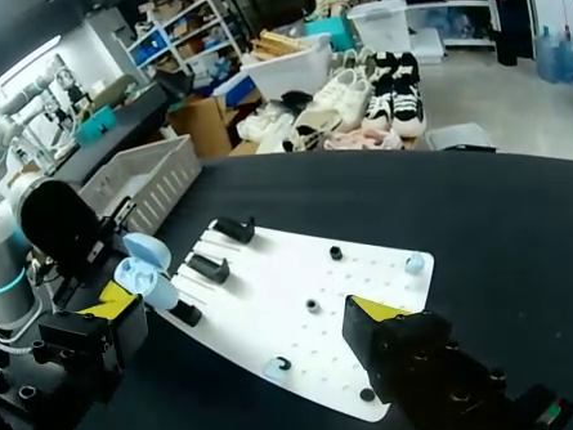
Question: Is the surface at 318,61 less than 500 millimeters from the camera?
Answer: no

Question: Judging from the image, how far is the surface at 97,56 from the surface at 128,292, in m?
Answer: Best guess: 5.402 meters.

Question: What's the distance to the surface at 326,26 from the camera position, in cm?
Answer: I'd say 113.4 centimeters.

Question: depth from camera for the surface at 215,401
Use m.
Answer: That's 0.214 meters.

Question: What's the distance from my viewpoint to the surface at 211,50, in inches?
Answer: It's 123.7 inches away.

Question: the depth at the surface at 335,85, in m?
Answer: Approximately 0.895 meters.

